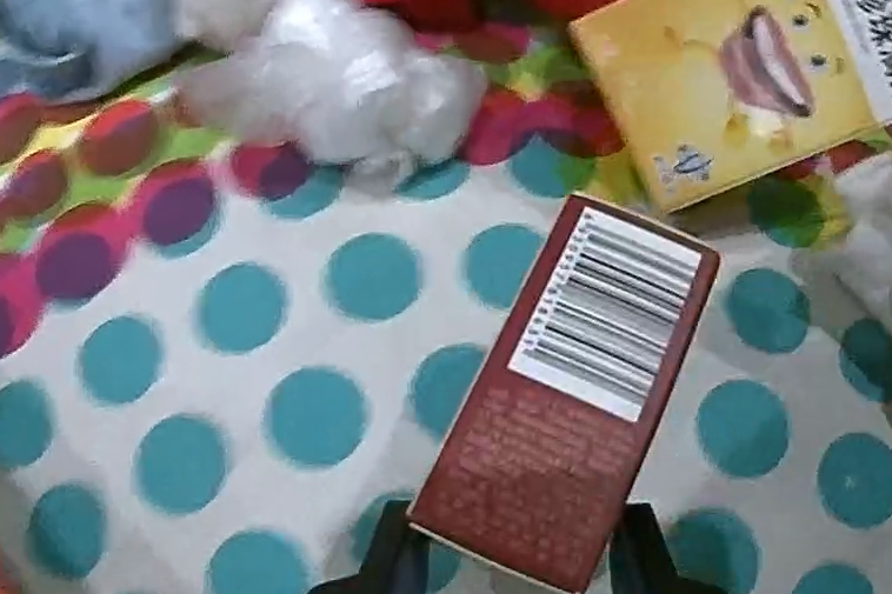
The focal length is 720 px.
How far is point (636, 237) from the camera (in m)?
0.117
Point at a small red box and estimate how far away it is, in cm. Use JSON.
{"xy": [544, 448], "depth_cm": 10.4}
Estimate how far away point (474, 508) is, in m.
0.099
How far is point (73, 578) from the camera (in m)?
0.140
